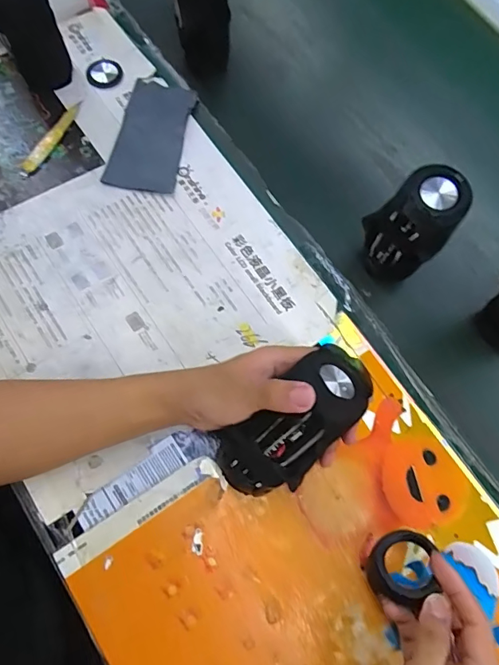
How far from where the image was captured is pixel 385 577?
39.5 centimetres

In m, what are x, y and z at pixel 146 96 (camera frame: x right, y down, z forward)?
(-0.131, -0.304, 0.583)

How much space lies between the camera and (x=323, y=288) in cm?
51.6

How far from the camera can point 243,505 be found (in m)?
0.436

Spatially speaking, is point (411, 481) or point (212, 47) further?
point (212, 47)

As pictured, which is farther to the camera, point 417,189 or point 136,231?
point 136,231

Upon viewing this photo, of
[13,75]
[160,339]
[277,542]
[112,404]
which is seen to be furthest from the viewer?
[13,75]

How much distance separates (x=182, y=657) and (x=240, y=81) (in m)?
0.689

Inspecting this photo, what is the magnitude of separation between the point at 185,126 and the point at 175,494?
43.7 cm

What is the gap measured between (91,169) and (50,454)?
1.103 feet

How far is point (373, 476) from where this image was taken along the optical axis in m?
0.456

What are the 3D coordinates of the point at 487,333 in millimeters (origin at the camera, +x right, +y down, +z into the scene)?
(280, 1, 531)

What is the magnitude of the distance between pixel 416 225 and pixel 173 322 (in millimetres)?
264

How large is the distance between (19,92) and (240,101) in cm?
29.2

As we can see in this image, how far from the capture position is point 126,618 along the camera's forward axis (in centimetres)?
39.4

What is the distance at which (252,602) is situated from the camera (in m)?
0.408

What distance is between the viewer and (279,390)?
13.13 inches

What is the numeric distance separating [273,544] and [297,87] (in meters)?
0.598

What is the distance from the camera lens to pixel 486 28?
82.3cm

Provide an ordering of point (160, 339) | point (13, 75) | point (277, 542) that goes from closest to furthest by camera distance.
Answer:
point (277, 542) → point (160, 339) → point (13, 75)

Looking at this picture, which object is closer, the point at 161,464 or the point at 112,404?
the point at 112,404

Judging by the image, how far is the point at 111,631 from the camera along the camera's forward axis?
0.389m

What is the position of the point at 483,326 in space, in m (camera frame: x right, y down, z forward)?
(0.279, -0.008, 0.538)
